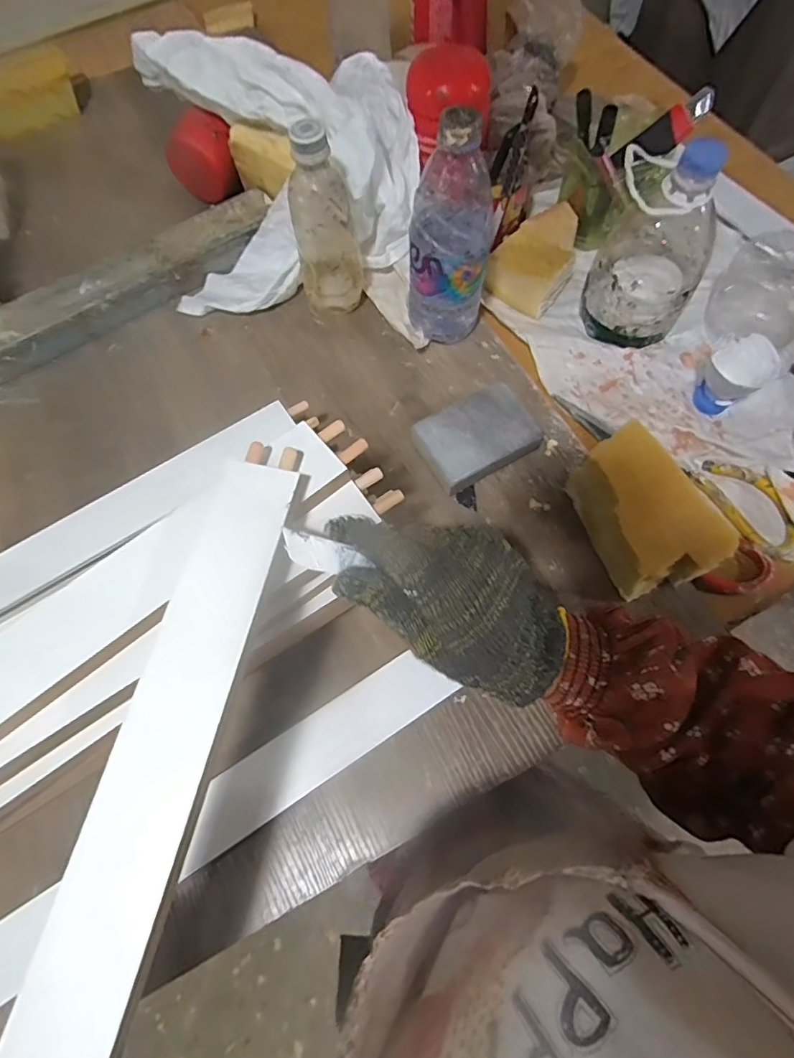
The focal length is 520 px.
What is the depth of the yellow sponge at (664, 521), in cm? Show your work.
Edge pixels: (595, 446), (691, 580)
Actual size ≈ 13.7 cm
Size in pixels = √((691 − 595)² + (580 − 446)²) = 165 px
Depth = focal length × actual size ÷ size in pixels = 520 × 13.7 ÷ 165 = 43.2 cm
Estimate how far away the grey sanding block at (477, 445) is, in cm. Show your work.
Edge pixels: (428, 463), (525, 408)
Actual size ≈ 10.2 cm
Size in pixels = √((525 − 428)² + (463 − 408)²) = 112 px
Depth = focal length × actual size ÷ size in pixels = 520 × 10.2 ÷ 112 = 47.4 cm
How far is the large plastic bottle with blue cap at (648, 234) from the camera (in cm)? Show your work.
Edge pixels: (695, 138), (625, 348)
Actual size ≈ 20.1 cm
Size in pixels = √((695 − 625)² + (348 − 138)²) = 221 px
Depth = focal length × actual size ÷ size in pixels = 520 × 20.1 ÷ 221 = 47.3 cm
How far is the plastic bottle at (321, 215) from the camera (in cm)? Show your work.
Edge pixels: (304, 118), (339, 311)
Actual size ≈ 18.4 cm
Size in pixels = √((339 − 304)² + (311 − 118)²) = 196 px
Depth = focal length × actual size ÷ size in pixels = 520 × 18.4 ÷ 196 = 48.8 cm
